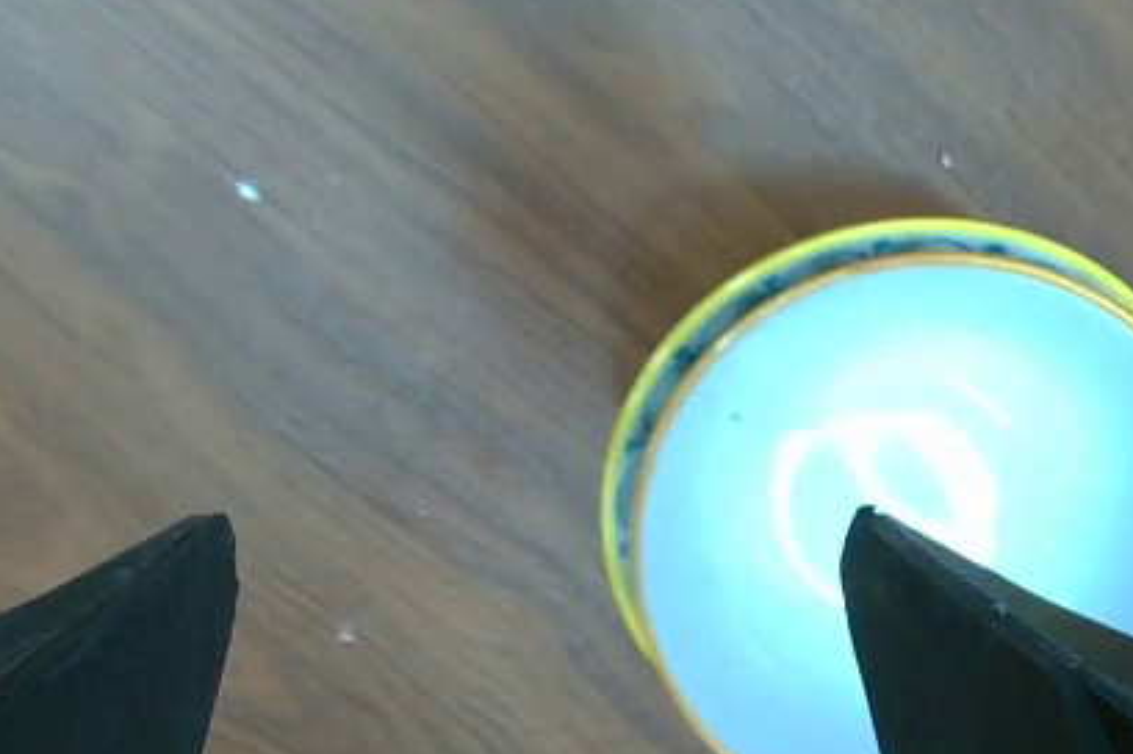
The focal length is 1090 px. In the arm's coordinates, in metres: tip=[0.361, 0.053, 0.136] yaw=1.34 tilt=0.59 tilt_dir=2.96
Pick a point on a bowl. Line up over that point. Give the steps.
Bowl: pixel (995, 397)
Going straight down, the gripper lands at: (557, 333)
Gap right in the image ~ 0.085 m
Gap up in the image ~ 0.002 m
Image right, in the arm's axes = (cos(yaw), sin(yaw)) = (cos(1.34), sin(1.34)) = (0.229, 0.973)
Image up, in the arm's axes = (-sin(yaw), cos(yaw)) = (-0.973, 0.229)
Move = gap right * image right + gap up * image up = 0.085 * (0.229, 0.973) + 0.002 * (-0.973, 0.229) = (0.018, 0.083) m
New position = tip + move = (0.361, 0.053) + (0.018, 0.083) = (0.379, 0.136) m
Distance to move = sqrt(0.018**2 + 0.083**2) = 0.085 m
Already lined up (within 0.02 m)? 0.085 >= 0.02, so no
